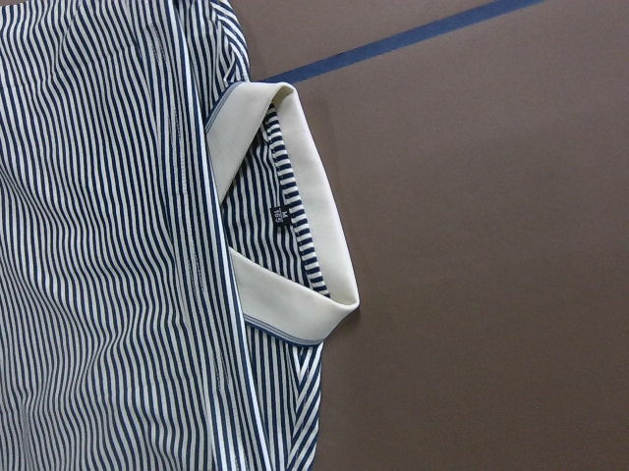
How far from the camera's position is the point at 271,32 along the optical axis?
32.7 cm

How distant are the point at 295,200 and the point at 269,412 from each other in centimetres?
14.7

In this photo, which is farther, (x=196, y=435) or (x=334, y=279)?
(x=196, y=435)

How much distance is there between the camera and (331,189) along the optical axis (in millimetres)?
311

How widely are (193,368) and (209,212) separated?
11.3 centimetres

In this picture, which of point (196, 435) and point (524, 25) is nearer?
point (524, 25)

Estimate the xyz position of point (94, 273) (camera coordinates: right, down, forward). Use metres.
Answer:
(-0.171, 0.030, 0.352)

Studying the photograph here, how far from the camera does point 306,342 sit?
0.988 feet

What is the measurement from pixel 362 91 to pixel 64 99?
240 mm

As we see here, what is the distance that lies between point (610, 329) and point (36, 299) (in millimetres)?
409

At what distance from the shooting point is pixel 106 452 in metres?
0.339

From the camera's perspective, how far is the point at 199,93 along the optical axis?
339mm

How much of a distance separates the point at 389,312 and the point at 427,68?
16.3 centimetres

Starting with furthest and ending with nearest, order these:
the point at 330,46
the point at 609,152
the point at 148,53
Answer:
the point at 148,53 > the point at 330,46 > the point at 609,152

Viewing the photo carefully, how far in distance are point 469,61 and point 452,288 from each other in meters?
0.147

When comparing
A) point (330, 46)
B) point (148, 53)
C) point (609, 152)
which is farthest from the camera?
point (148, 53)

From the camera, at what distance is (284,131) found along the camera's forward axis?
31.0 cm

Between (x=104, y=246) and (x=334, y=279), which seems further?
(x=104, y=246)

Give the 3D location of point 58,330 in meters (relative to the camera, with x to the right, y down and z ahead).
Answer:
(-0.203, 0.076, 0.359)

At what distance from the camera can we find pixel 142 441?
332 millimetres

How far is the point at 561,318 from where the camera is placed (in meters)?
0.273

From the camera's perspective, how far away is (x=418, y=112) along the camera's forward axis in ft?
0.979

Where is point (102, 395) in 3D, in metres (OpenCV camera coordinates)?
(-0.159, 0.121, 0.340)
